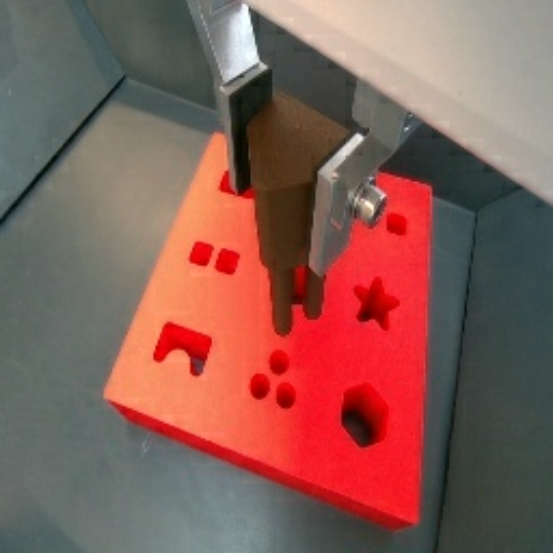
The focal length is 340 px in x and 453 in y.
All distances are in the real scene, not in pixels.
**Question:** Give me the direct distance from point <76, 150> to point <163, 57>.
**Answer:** 15 cm

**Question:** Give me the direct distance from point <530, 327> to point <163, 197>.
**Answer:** 37 cm

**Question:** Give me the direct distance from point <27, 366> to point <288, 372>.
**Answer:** 25 cm

